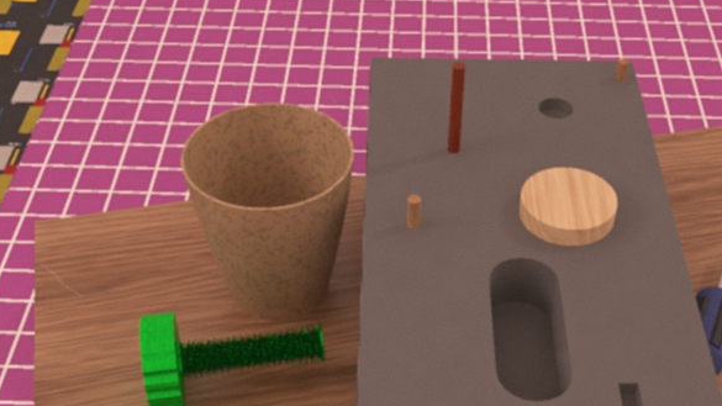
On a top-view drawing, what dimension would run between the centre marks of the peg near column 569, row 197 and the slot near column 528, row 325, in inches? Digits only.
2.4

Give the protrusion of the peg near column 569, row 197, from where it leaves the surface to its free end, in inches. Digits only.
0.3

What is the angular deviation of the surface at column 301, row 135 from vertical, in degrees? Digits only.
8

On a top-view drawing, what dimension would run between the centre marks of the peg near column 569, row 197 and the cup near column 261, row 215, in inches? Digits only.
4.7

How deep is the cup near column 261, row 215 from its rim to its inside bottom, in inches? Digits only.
2.7

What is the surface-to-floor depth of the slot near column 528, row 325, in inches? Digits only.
0.9

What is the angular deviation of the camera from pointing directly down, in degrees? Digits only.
49

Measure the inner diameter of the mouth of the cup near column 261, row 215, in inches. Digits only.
2.6

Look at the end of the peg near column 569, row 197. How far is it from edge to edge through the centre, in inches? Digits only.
1.4

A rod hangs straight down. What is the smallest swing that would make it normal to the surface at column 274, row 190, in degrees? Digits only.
79

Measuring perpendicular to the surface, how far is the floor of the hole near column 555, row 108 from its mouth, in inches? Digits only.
0.2

